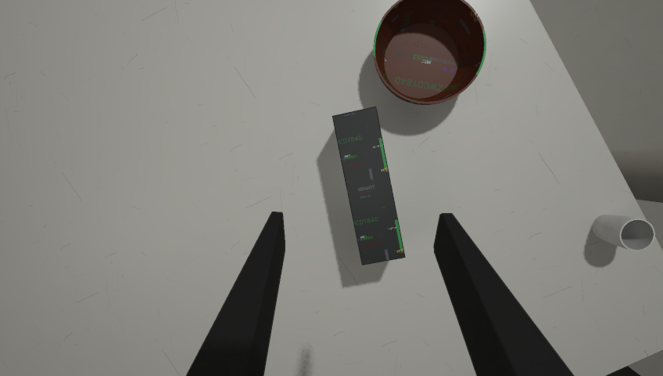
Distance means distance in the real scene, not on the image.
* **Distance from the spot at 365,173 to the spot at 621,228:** 24.1 cm
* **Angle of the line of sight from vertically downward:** 6°
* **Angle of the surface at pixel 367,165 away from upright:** 90°
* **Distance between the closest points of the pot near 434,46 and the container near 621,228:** 19.0 cm
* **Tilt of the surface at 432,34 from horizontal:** 0°
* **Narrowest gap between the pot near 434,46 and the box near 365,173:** 2.3 cm
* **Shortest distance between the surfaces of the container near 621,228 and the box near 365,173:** 19.7 cm
